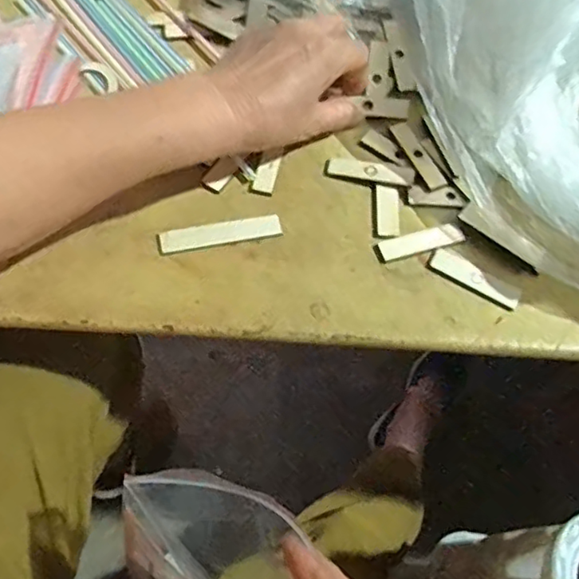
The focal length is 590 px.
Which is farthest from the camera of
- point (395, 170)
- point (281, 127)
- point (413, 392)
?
point (413, 392)

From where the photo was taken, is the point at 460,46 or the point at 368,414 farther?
the point at 368,414

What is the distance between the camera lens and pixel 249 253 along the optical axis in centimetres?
38.9

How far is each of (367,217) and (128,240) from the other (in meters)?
0.16

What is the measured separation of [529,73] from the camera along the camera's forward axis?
35.6 cm

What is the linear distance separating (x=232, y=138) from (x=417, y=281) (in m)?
0.15

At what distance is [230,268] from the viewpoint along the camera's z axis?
0.38 m

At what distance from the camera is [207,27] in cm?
46.0

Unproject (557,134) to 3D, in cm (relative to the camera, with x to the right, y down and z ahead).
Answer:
(17.8, -10.3, 39.2)

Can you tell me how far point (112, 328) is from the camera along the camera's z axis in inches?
14.30

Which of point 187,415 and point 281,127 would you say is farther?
point 187,415

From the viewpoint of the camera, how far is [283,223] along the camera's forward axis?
40.0 cm

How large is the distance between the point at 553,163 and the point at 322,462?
787mm

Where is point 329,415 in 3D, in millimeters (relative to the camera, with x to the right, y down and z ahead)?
(73, 229, 1079)

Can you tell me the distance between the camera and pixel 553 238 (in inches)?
15.49

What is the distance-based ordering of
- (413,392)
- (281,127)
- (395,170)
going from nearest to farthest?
(281,127) → (395,170) → (413,392)

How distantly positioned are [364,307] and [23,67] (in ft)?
0.96

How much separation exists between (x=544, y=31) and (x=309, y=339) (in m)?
0.23

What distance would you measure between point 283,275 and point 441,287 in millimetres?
104

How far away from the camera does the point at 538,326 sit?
0.38 m

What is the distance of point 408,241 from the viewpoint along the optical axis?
1.299 ft

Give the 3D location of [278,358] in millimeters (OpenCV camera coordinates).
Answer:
(-20, 130, 1113)

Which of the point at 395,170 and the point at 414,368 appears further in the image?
the point at 414,368
